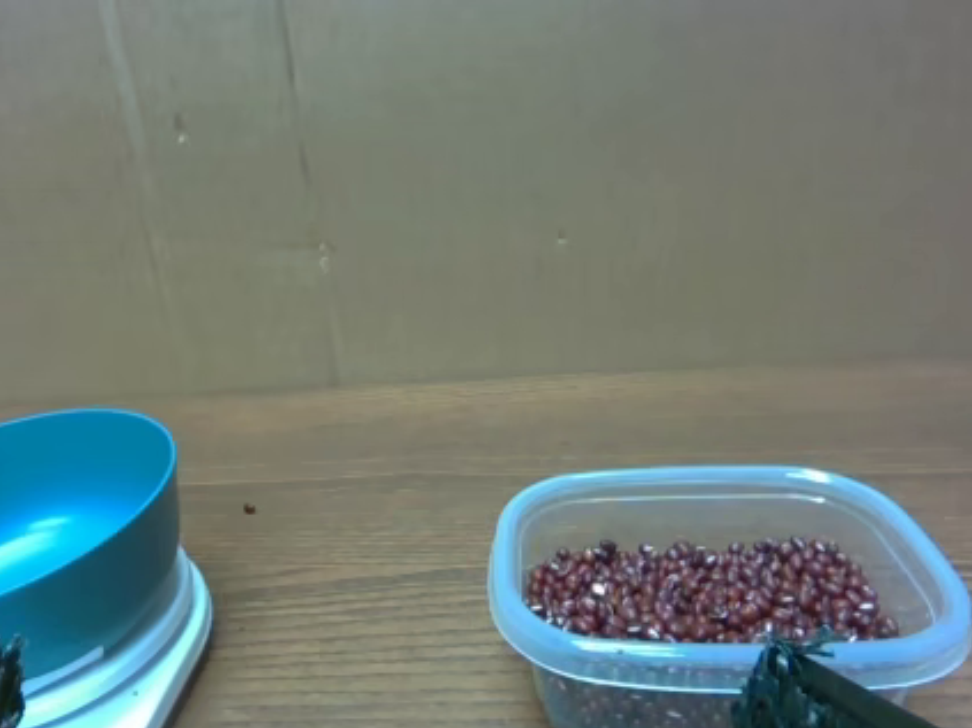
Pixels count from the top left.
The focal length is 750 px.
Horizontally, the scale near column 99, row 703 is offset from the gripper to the left.
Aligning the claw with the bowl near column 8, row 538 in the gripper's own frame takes 20.5 cm left and 15.6 cm down.
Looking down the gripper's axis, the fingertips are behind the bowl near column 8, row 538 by 26.0 cm.
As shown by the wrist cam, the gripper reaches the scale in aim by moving down.
